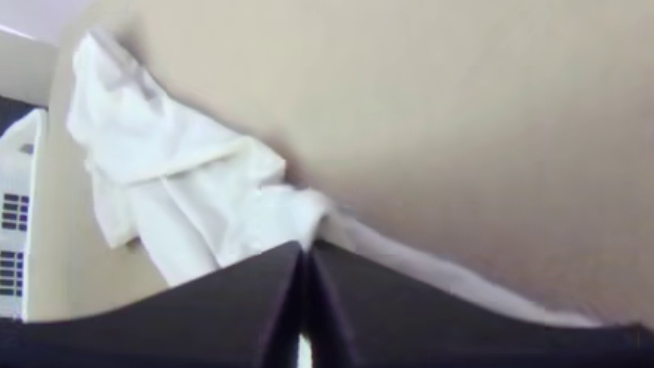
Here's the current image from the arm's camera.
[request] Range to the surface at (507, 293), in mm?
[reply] It's about 217 millimeters away.
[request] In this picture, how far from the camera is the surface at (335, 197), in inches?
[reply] About 11.5 inches.
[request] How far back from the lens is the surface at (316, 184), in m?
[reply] 0.303 meters.
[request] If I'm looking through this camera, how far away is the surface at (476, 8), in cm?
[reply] Depth: 24.5 centimeters.
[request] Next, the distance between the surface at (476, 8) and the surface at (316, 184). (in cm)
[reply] Approximately 13.6 centimeters.
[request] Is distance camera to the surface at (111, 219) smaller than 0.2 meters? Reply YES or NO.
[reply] NO
